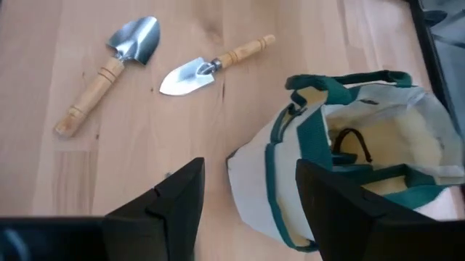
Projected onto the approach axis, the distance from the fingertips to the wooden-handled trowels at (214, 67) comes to 216mm.
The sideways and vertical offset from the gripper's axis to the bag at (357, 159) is 152mm right and 89mm down.
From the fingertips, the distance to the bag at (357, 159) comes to 249mm.
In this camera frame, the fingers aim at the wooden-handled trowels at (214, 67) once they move up.
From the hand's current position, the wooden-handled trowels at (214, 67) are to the left.
